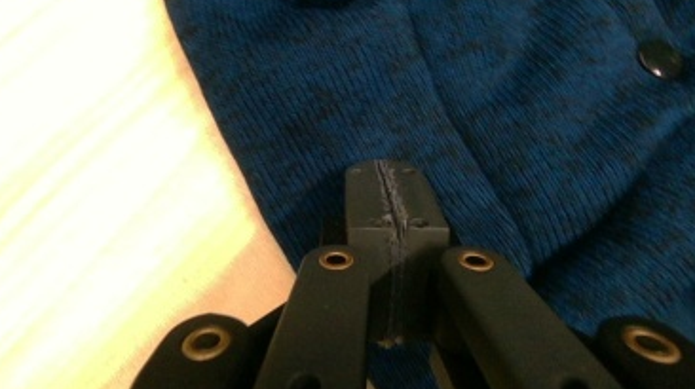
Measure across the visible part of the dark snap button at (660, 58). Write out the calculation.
Real span ≈ 1.4 cm
Edge pixels: (638, 44), (679, 71)
Span in the image = √((679 - 638)² + (71 - 44)²) = 49 px
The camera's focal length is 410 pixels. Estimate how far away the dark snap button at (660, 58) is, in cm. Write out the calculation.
Depth = focal length · real span / span in the image = 410 · 1.4 / 49 = 11.7 cm
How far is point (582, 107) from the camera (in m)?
0.110
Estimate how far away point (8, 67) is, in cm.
12.1
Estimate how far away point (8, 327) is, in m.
0.104
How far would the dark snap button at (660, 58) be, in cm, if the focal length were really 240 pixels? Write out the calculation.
Depth = focal length · real span / span in the image = 240 · 1.4 / 49 = 6.9 cm
